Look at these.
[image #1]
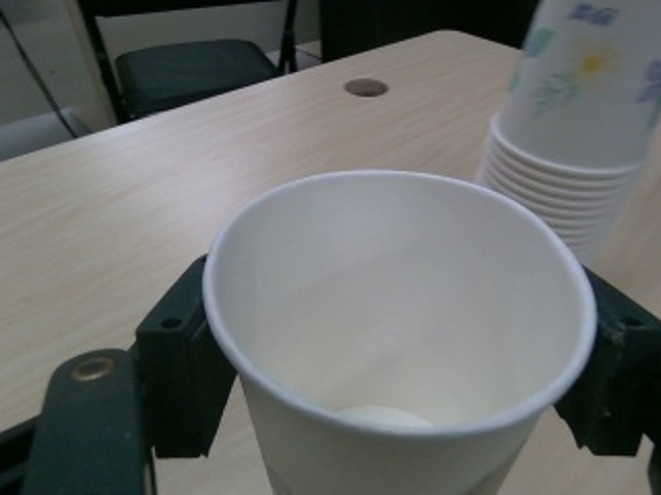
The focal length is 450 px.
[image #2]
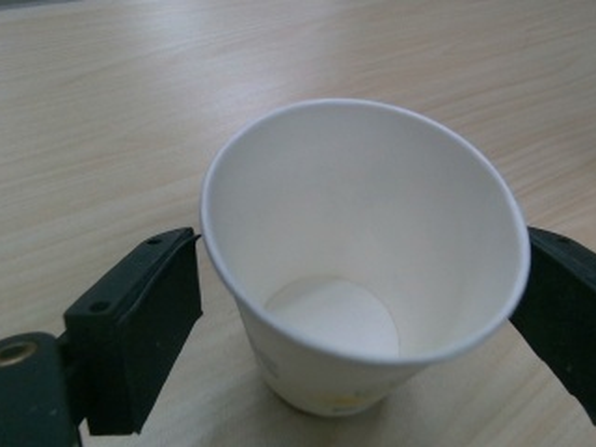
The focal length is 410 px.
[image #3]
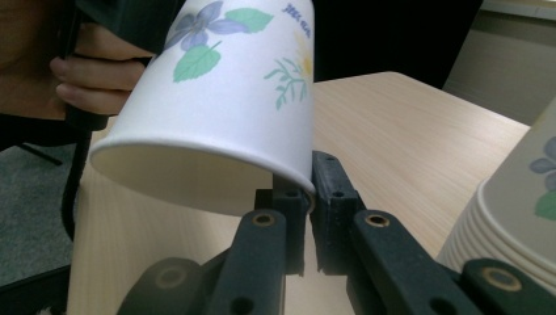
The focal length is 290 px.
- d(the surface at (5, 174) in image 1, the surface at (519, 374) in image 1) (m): 0.419
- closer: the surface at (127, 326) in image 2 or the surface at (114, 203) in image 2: surface at (127, 326) in image 2
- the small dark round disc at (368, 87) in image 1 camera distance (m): 0.501
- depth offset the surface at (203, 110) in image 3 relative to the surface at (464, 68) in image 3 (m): -1.104
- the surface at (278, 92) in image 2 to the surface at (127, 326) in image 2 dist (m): 0.213
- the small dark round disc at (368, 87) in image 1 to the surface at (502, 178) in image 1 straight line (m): 0.323
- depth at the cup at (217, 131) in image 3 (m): 0.072
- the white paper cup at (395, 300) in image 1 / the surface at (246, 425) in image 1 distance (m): 0.133
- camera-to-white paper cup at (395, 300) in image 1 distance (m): 0.112
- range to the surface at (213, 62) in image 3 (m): 0.083
